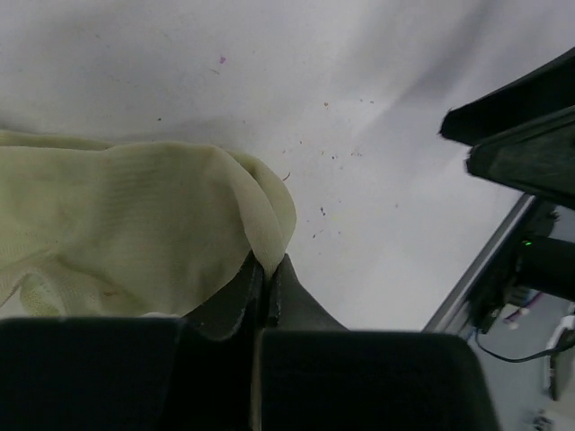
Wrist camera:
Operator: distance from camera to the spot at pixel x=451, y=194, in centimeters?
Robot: It's 30.7 cm away.
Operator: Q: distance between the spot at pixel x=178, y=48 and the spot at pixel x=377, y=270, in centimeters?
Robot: Roughly 19.8 cm.
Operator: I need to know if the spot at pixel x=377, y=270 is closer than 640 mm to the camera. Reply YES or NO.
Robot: YES.
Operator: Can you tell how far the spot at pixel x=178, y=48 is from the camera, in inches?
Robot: The depth is 5.8 in.
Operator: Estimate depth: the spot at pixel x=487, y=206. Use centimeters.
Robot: Somewhere near 35.5 cm.
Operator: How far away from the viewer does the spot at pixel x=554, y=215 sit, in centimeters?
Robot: I'd estimate 45.0 cm.
